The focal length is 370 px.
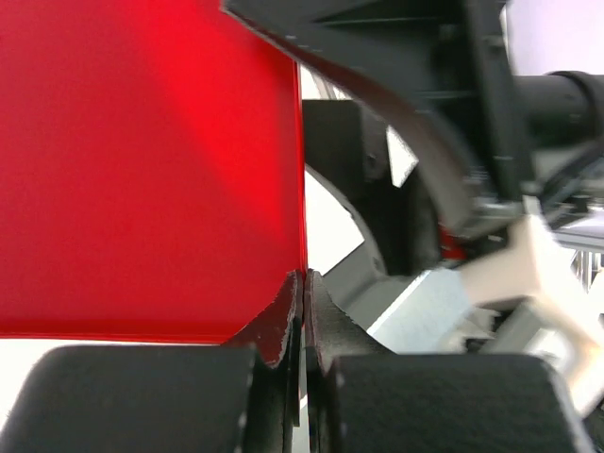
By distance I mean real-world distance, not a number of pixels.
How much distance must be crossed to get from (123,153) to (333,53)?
0.100m

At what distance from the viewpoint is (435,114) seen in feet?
0.324

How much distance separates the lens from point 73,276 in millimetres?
161

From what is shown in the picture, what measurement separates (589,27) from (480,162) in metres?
0.733

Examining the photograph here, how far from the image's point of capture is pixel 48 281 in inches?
6.38

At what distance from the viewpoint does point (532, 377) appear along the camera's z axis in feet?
0.105

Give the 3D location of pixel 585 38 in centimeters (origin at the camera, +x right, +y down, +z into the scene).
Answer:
(46.9, -32.0, 61.8)

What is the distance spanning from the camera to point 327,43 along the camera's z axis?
116 millimetres

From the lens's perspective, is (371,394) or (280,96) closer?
(371,394)

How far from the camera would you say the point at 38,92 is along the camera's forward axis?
159 mm

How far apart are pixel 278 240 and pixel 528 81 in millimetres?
114

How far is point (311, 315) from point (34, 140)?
151 mm

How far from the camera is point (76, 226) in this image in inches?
6.32

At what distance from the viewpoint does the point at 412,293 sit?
563mm

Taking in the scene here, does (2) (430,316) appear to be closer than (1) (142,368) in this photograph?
No

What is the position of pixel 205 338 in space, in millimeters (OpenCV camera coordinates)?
(-43, 46, 155)

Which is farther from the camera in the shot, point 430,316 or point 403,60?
point 430,316

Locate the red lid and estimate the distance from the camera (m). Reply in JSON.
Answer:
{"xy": [142, 170], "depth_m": 0.158}
